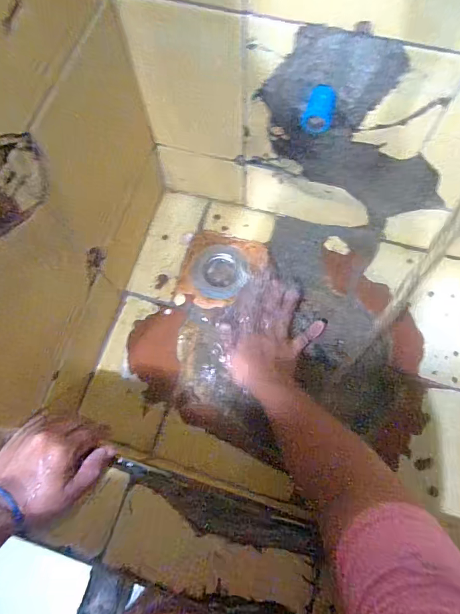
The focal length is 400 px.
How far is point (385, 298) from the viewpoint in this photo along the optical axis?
564mm

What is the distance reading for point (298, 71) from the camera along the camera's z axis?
377 millimetres

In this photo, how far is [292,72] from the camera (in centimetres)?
37.9

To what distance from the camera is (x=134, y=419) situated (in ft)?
1.703

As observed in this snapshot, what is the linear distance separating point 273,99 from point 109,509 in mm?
451

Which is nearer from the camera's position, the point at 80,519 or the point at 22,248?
the point at 22,248

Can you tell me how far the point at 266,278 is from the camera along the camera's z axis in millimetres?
565

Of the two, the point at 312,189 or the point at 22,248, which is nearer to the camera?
the point at 22,248

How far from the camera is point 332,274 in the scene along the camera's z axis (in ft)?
1.922

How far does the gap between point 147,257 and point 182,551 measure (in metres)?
0.384

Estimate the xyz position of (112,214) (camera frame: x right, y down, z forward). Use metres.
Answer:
(-0.143, -0.113, 0.483)

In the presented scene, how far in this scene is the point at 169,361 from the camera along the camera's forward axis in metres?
0.549

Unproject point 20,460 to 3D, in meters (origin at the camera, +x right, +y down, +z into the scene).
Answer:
(-0.196, 0.143, 0.376)

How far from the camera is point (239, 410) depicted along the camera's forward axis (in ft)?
1.686

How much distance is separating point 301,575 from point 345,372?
24.8 cm

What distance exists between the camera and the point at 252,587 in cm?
36.8

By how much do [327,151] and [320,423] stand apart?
0.334 meters

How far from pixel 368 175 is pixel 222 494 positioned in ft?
1.323

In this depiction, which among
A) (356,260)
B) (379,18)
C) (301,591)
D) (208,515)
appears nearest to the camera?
(379,18)

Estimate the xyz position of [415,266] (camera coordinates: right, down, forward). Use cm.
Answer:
(26.9, -5.8, 56.9)

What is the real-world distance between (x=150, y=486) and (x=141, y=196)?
0.371m

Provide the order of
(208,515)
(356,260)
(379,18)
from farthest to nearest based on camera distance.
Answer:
(356,260), (208,515), (379,18)

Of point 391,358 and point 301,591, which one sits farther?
point 391,358
